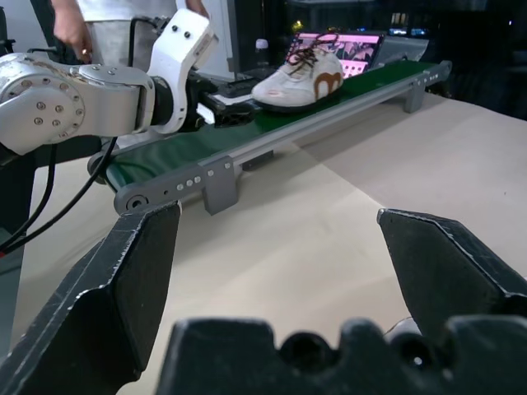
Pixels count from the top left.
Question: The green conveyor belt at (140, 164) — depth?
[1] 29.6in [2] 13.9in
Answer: 2

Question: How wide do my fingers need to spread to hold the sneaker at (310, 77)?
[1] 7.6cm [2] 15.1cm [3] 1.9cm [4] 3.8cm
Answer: 1

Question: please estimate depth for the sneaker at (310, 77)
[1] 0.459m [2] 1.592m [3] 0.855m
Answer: 1

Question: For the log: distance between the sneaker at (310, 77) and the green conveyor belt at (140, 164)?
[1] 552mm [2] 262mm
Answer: 2

